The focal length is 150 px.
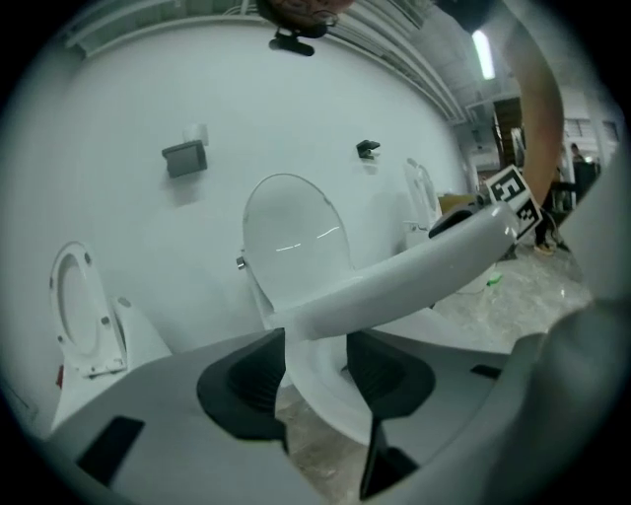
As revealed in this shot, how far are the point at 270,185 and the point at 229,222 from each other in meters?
0.32

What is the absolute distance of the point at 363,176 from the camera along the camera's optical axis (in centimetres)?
98.4

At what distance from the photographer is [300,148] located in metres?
0.75

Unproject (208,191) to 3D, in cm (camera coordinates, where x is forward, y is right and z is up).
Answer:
(57.8, -48.7, 29.0)

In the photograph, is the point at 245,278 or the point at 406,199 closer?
the point at 245,278

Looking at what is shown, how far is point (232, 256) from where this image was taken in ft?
2.16

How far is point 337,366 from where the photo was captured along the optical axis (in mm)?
407

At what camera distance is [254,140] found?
638mm

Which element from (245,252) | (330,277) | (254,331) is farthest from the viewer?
(254,331)

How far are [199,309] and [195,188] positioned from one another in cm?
57.8

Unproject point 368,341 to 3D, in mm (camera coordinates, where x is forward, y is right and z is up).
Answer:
(73, 31, -49)

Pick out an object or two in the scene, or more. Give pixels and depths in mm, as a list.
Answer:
- lid (296, 237): 484 mm

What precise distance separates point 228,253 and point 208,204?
251 millimetres

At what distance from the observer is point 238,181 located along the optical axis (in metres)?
0.63

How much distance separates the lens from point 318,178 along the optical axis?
82.6cm

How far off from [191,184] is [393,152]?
1.61 metres

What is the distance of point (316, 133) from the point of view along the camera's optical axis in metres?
0.79
